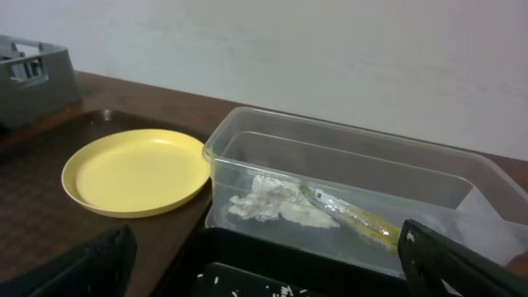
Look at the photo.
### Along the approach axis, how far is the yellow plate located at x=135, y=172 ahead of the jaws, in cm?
24.5 cm.

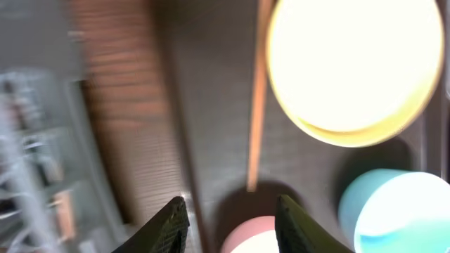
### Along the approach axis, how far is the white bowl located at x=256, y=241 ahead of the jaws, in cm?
7.3 cm.

